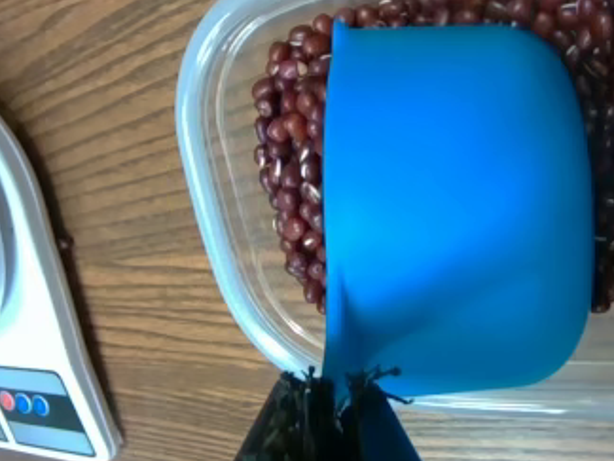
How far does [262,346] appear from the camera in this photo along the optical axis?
0.581 feet

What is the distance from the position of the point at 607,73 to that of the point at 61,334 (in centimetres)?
27.2

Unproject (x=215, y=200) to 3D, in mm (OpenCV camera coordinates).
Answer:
(-25, -9, 171)

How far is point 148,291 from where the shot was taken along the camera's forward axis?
30.1 cm

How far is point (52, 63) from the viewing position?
28.4 centimetres

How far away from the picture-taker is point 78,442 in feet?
1.113

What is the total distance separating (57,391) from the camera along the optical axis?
1.072ft

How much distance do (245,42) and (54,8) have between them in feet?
0.519

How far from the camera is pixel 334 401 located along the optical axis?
0.294ft

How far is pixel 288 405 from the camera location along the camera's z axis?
3.23 inches

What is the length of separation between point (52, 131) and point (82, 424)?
14.9cm

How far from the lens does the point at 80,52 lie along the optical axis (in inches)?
10.79

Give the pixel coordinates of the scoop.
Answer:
[453,200]

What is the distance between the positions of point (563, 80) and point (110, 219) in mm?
224

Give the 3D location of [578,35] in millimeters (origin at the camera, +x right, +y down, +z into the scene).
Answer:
(65, -47, 140)

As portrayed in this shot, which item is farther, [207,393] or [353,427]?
[207,393]

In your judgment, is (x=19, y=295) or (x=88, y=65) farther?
(x=19, y=295)

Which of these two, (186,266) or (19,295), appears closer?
(186,266)
